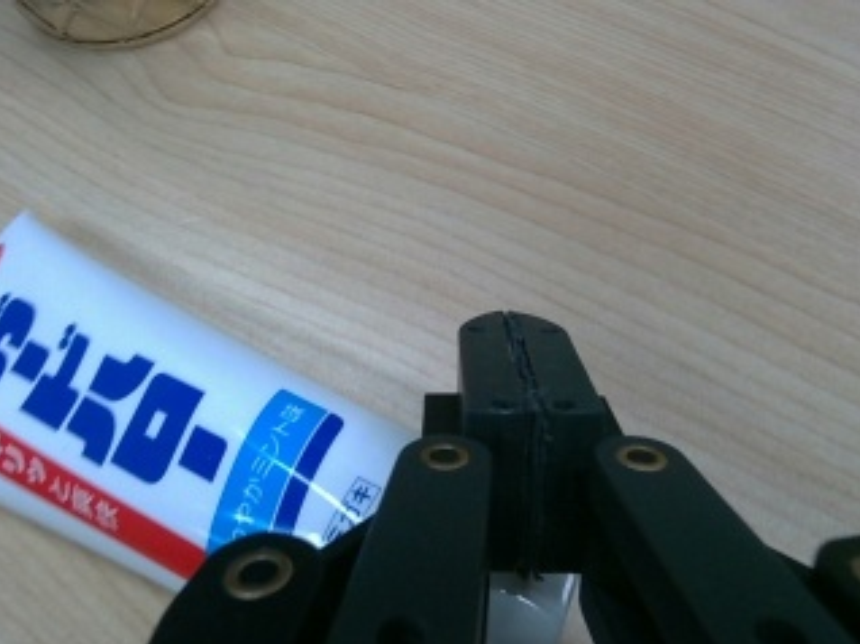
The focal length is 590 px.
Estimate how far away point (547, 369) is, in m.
0.09
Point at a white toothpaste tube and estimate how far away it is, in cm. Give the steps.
Position in the image: (79, 404)
Edges: (73, 540), (196, 323)
Size in pixels = √((196 − 73)² + (540 − 323)²) = 249 px
Physical size ≈ 5.0 cm
Distance from the camera = focal length × physical size / size in pixels = 590 × 5.0 / 249 = 11.8 cm
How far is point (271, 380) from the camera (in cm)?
12.5
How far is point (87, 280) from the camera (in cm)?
13.4
